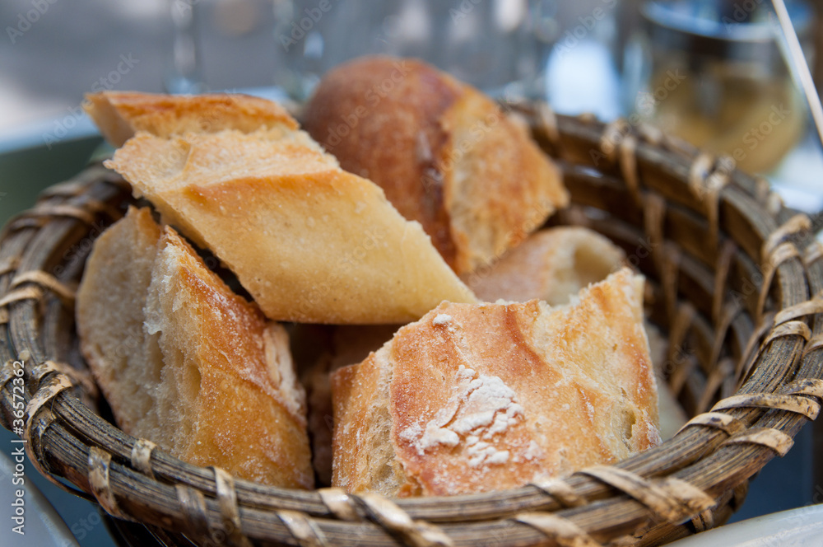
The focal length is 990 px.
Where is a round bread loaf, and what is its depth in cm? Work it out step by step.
Position in the image: (437, 156)
Edge pixels: (323, 79), (538, 225)
Size in the image = sqrt((538 - 323)^2 + (225 - 79)^2) = 260 px
Physical size: about 7.5 cm
Depth = focal length * physical size / size in the image = 990 * 7.5 / 260 = 28.6 cm
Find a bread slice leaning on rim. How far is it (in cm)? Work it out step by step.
Position in the image: (284, 217)
Edge pixels: (90, 99), (475, 300)
Size in the image = sqrt((475 - 90)^2 + (300 - 99)^2) = 434 px
Physical size: about 10.5 cm
Depth = focal length * physical size / size in the image = 990 * 10.5 / 434 = 24.0 cm
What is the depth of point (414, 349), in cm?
22.3
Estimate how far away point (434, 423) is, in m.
0.211
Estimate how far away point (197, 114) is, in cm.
25.8
